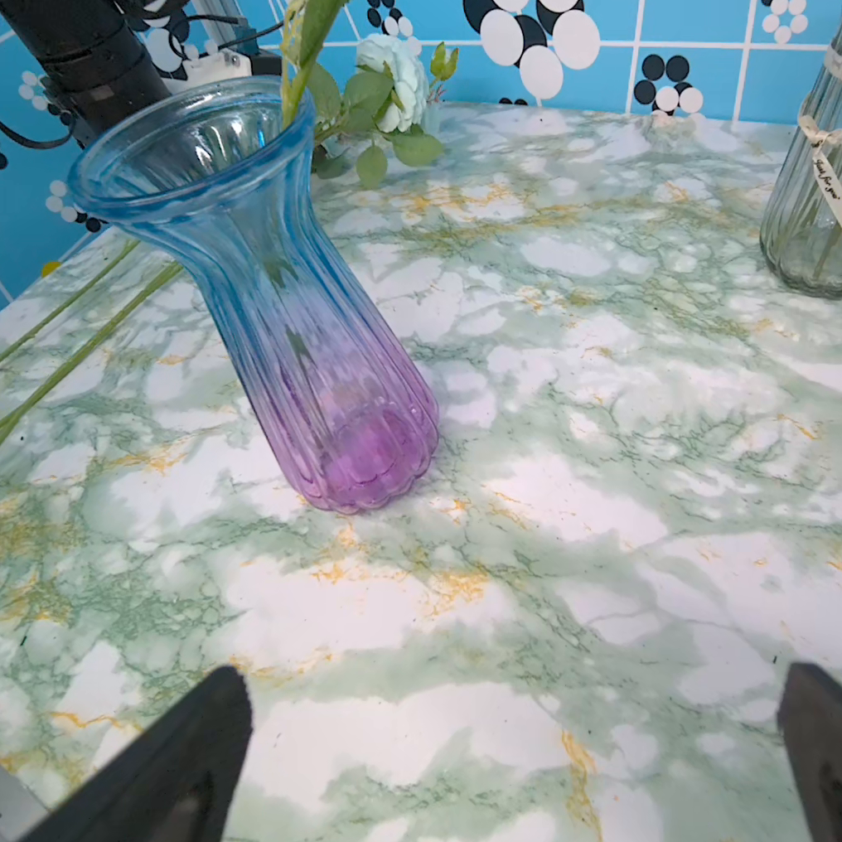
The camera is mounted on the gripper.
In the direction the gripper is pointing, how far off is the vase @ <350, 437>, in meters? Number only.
0.203
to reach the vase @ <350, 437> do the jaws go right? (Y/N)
N.
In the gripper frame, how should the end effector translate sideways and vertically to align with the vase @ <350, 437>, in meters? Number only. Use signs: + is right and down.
[-0.086, 0.079]
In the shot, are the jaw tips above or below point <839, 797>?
Above.
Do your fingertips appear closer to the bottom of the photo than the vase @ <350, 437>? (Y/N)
Y.
